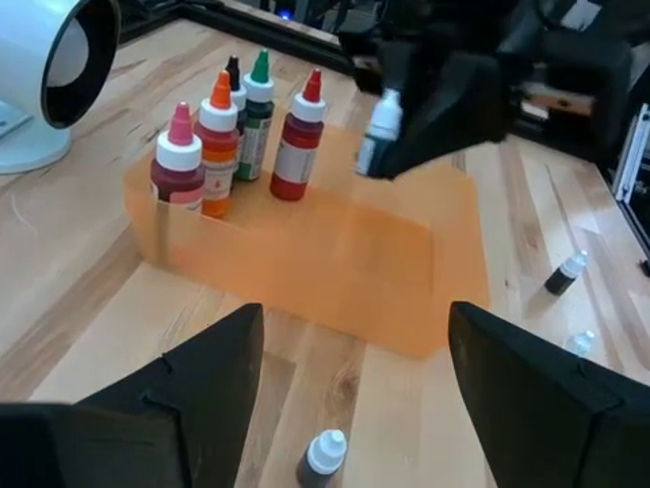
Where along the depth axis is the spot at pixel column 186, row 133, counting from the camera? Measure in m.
0.265 m
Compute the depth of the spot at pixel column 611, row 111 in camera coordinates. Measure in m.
0.214 m
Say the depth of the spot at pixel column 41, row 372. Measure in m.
0.239 m
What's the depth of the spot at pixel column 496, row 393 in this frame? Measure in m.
0.082 m
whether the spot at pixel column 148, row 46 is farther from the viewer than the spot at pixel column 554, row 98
Yes
